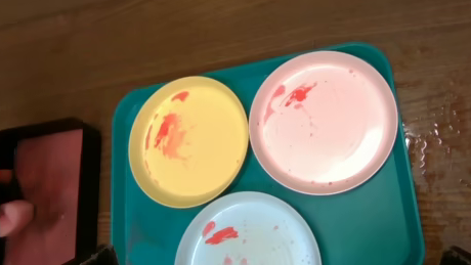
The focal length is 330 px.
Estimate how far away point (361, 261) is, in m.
0.39
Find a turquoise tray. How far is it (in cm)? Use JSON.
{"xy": [365, 222], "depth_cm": 39.6}
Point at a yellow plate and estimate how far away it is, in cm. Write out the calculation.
Pixel: (189, 128)
Edges: (167, 204), (209, 78)
Size in the image = √((209 − 167)² + (204 − 78)²) = 133 px
Physical size ≈ 18.6 cm
Distance = focal length × physical size / size in the image = 330 × 18.6 / 133 = 46.2 cm
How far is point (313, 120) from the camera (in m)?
0.43
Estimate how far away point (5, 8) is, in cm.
66.0
